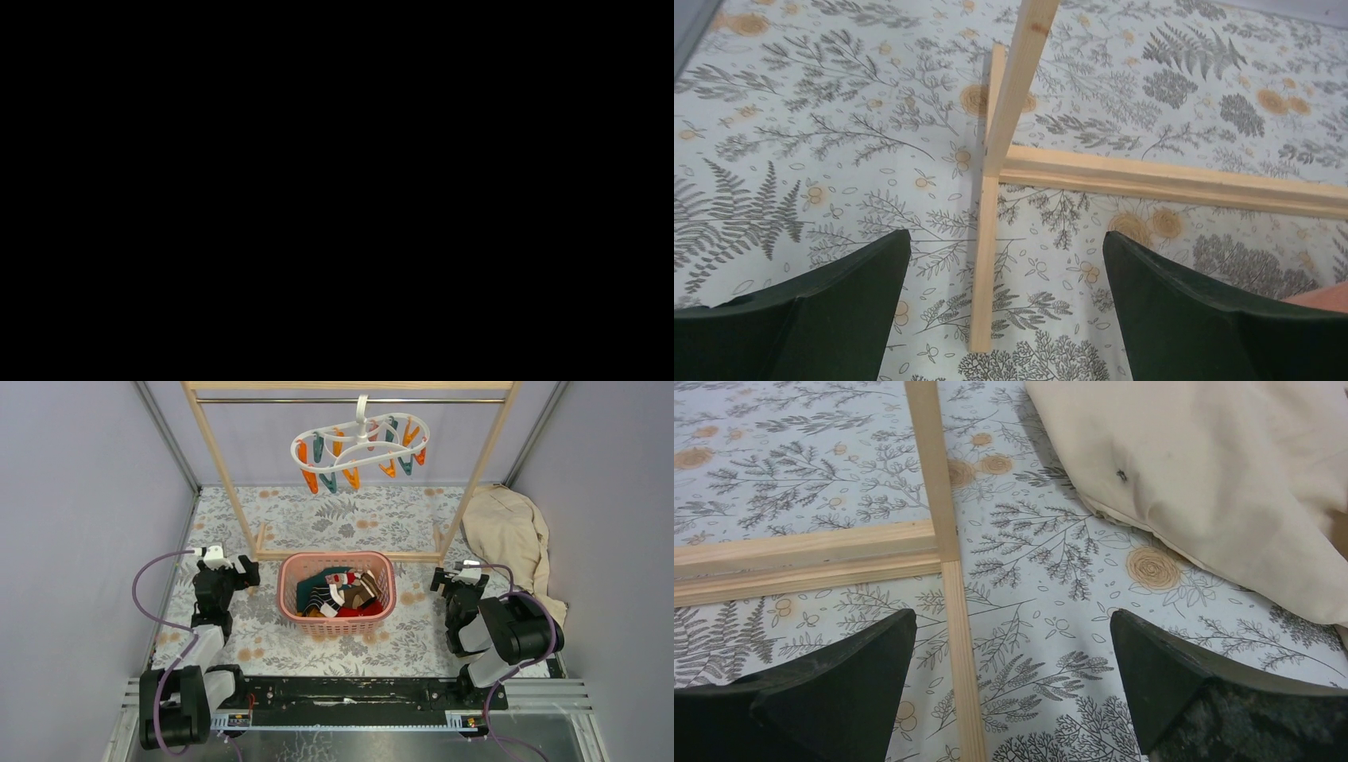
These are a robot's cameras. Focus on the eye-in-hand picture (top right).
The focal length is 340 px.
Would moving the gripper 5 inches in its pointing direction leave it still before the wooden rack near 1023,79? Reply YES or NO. NO
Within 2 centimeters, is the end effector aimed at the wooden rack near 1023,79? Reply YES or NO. NO
